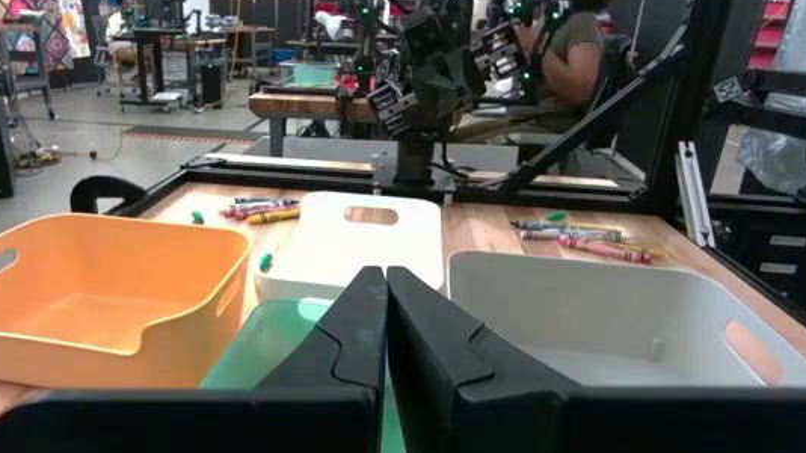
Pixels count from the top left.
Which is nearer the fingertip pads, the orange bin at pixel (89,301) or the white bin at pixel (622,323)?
white bin
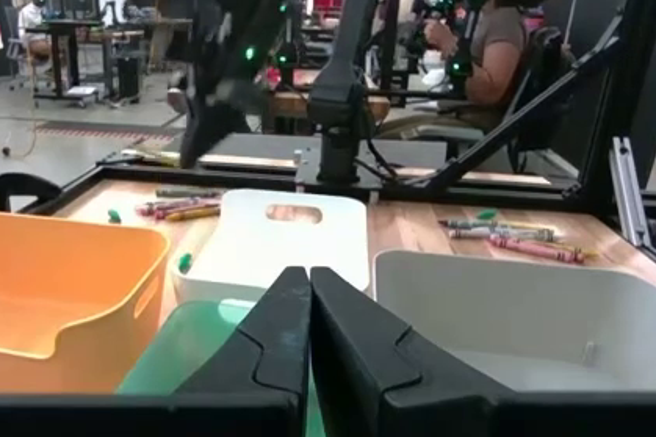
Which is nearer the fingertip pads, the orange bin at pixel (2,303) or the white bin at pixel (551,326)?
white bin
